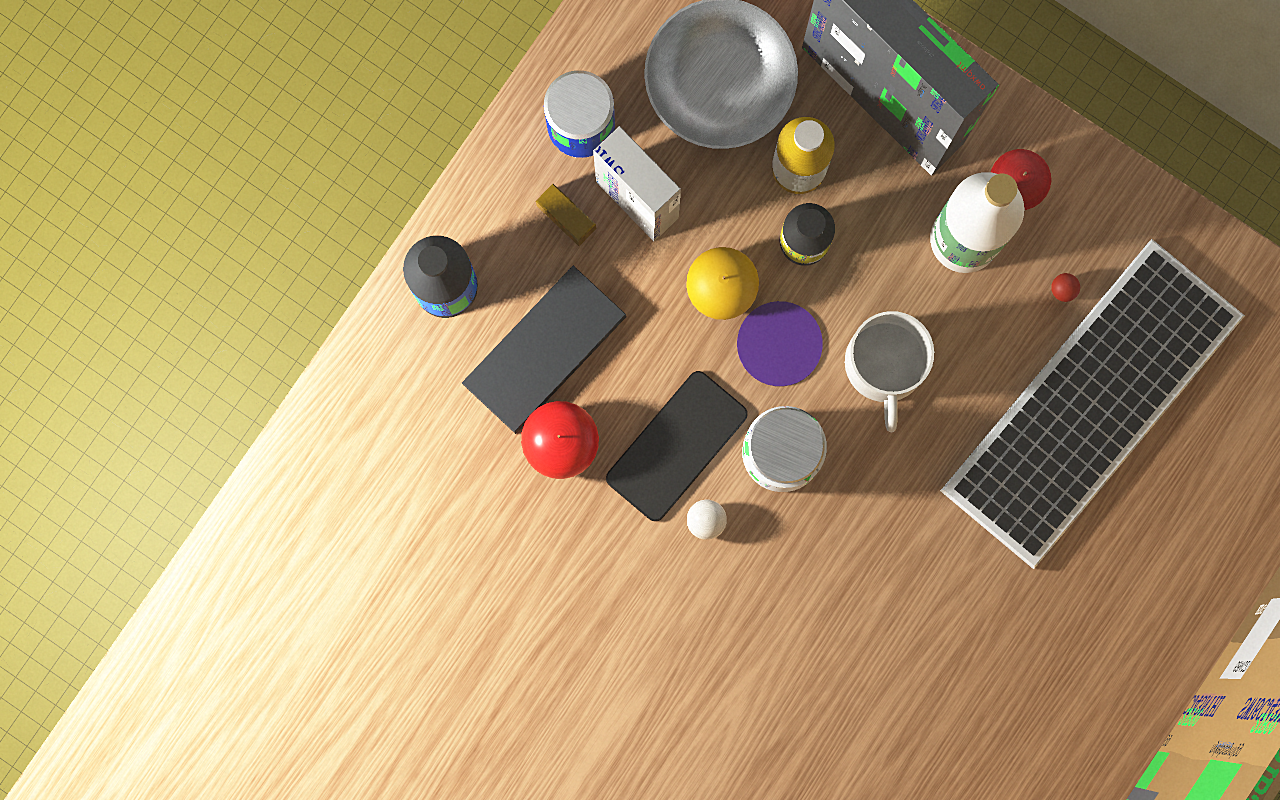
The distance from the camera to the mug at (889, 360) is 9.5 ft.
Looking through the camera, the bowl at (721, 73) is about 9.6 ft away.
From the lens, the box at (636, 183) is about 8.9 ft away.
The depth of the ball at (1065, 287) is 9.4 ft.
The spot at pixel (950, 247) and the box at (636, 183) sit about 1.1 ft from each other.
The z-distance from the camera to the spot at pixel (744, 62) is 9.6 ft.
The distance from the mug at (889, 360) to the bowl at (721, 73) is 1.2 ft.
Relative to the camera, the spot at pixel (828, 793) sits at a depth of 9.3 ft.
